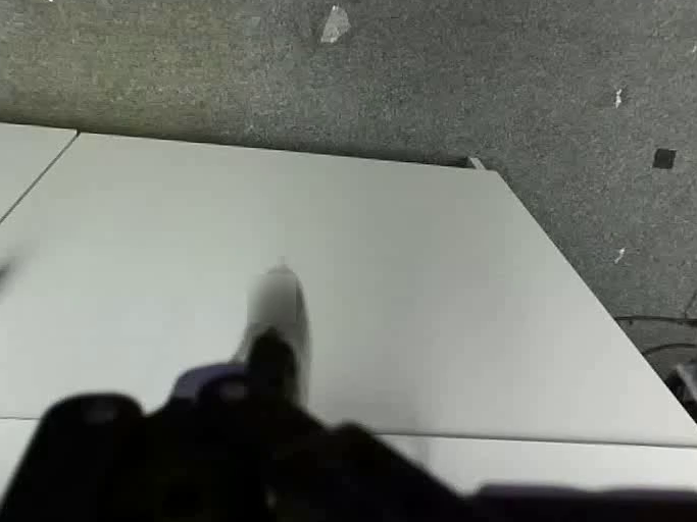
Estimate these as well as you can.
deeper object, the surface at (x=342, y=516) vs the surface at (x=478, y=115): The surface at (x=478, y=115)
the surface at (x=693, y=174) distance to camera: 1134 mm
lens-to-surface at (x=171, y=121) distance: 1017 mm
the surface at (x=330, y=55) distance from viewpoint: 1001 mm
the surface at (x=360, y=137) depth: 1052 mm
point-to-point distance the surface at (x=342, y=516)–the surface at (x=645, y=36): 1092 mm
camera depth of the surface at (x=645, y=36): 1037 mm
